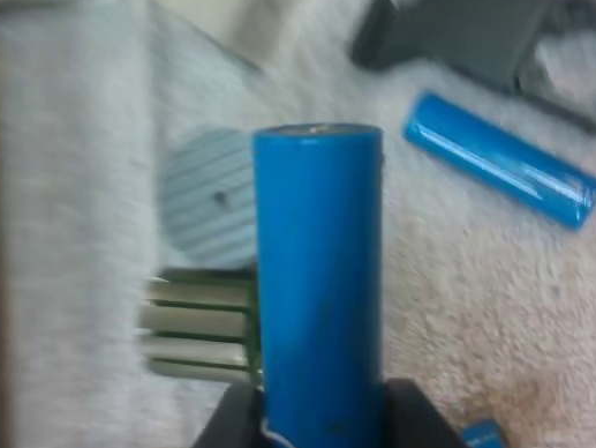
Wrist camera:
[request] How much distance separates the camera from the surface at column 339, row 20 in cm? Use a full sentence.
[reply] The surface at column 339, row 20 lies at roughly 25 cm from the camera.
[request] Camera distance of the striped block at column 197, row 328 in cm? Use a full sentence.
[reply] The camera sees the striped block at column 197, row 328 at a depth of 23 cm.
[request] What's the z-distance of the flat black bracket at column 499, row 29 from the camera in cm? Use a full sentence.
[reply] In this image, the depth of the flat black bracket at column 499, row 29 is roughly 22 cm.
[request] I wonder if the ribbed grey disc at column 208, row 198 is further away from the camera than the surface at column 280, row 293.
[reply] Yes.
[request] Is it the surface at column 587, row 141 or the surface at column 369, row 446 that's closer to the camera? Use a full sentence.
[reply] Of the surface at column 587, row 141 and the surface at column 369, row 446, nearest the camera position is the surface at column 369, row 446.
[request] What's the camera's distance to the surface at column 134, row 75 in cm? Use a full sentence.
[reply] The depth of the surface at column 134, row 75 is 27 cm.
